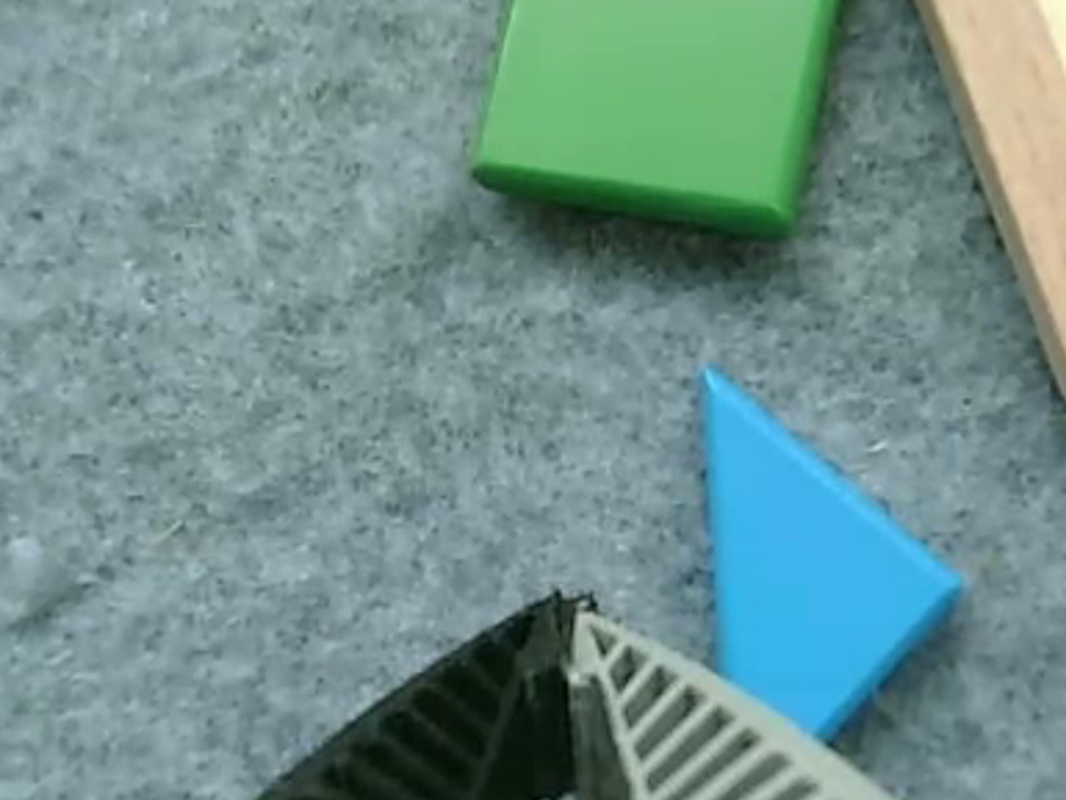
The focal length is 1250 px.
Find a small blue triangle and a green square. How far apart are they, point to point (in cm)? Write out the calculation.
Small blue triangle: at (829, 591), depth: about 12.5 cm
Green square: at (674, 1), depth: about 13.3 cm
Gap across the image: about 6.3 cm
Depth gap = 13.3 - 12.5 = 0.8 cm
Straight-line distance = sqrt(gap across the image^2 + depth gap^2) = sqrt(6.3^2 + 0.8^2) = 6.4 cm
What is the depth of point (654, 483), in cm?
13.9
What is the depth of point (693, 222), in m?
0.134
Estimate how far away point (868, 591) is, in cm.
12.5
